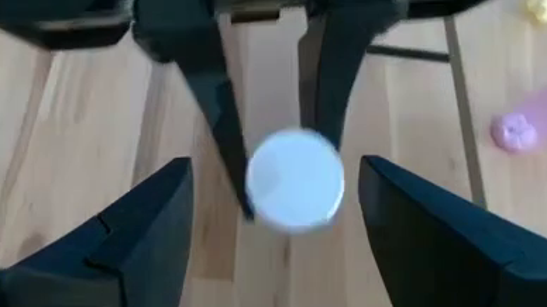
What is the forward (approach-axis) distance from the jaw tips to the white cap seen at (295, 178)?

2.0 cm.

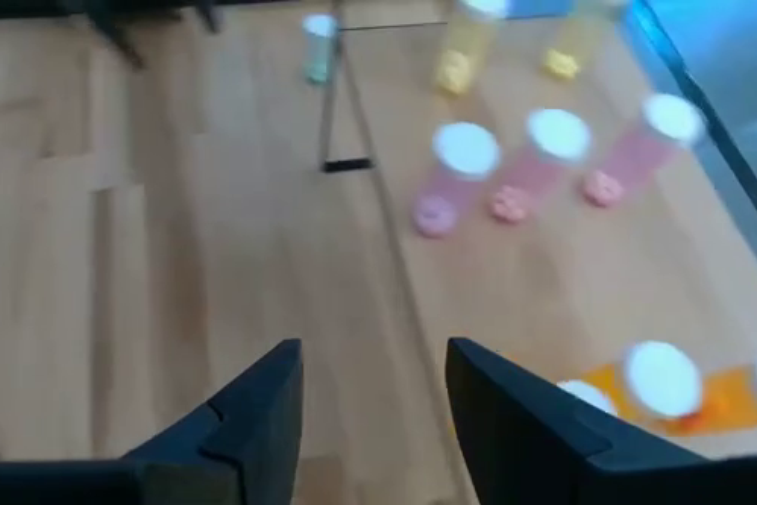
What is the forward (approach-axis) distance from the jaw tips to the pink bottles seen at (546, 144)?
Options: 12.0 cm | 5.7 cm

12.0 cm

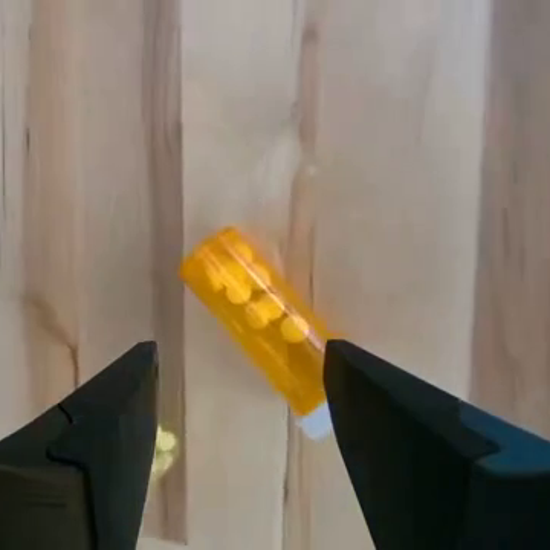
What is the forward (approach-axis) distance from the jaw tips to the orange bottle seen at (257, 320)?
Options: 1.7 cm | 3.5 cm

3.5 cm

